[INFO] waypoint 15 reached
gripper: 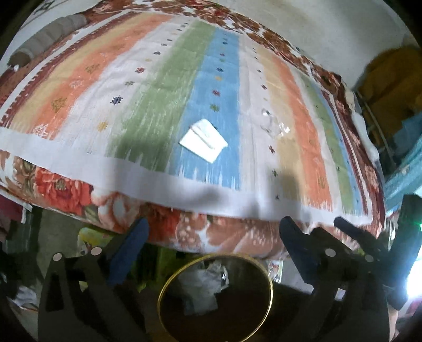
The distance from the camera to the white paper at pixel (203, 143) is 0.26 m.
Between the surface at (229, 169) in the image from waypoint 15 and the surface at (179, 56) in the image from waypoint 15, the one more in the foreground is the surface at (229, 169) in the image from waypoint 15.
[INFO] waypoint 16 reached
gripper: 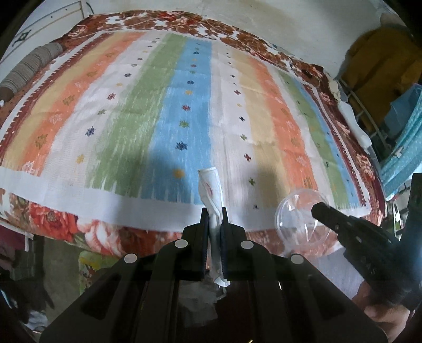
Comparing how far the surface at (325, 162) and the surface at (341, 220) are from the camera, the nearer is the surface at (341, 220).
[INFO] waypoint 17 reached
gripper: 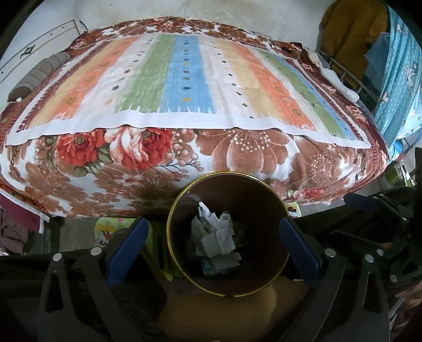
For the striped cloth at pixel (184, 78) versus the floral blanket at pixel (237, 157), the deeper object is the striped cloth.
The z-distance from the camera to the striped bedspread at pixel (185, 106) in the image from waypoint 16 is 0.36 m.
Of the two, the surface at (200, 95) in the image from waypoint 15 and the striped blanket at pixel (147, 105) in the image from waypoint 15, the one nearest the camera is the striped blanket at pixel (147, 105) in the image from waypoint 15.
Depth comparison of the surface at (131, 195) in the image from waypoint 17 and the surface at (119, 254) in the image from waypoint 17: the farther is the surface at (131, 195) in the image from waypoint 17.
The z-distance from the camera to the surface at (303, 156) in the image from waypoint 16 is 0.43 m.
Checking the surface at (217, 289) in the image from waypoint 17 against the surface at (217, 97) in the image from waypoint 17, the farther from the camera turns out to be the surface at (217, 97) in the image from waypoint 17.
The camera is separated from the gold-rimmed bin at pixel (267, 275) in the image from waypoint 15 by 0.28 m.
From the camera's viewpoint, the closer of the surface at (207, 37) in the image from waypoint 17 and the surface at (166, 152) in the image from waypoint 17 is the surface at (166, 152) in the image from waypoint 17.
